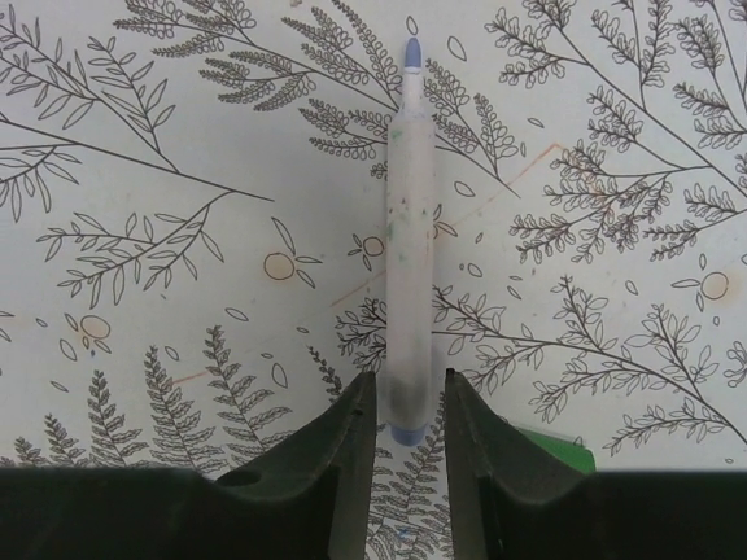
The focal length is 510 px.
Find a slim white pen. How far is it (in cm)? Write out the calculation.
Position in the image: (402, 233)
Endpoints: (407, 445), (417, 39)
Apparent span = √((417 − 407)² + (445 − 39)²) = 406 px
Actual span ≈ 11.6 cm
Distance from the camera = focal length × actual span ÷ apparent span = 510 × 11.6 ÷ 406 = 14.6 cm
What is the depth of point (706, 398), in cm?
17.1
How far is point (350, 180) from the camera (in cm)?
14.2
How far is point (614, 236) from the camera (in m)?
0.15
